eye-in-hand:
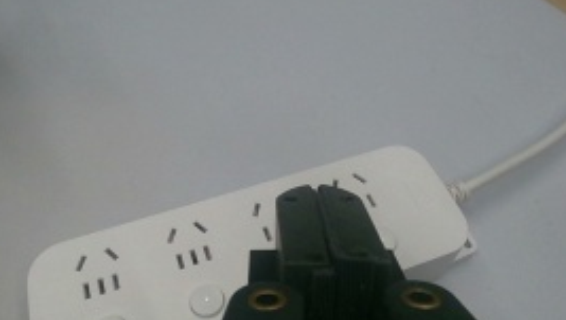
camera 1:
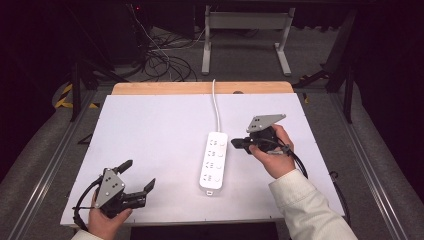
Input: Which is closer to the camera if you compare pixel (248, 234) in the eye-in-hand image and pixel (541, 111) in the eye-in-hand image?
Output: pixel (248, 234) in the eye-in-hand image
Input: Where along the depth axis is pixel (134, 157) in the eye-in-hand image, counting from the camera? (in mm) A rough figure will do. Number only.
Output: 276
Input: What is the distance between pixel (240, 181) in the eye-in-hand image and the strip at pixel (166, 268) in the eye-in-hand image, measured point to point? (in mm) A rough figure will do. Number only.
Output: 82
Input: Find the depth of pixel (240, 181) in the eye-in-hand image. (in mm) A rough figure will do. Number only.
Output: 269
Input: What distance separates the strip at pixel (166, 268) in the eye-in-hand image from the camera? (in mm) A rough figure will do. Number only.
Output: 200
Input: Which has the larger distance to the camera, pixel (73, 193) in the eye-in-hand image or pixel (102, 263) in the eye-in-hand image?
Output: pixel (73, 193) in the eye-in-hand image
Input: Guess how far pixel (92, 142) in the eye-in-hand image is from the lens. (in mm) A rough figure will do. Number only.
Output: 282
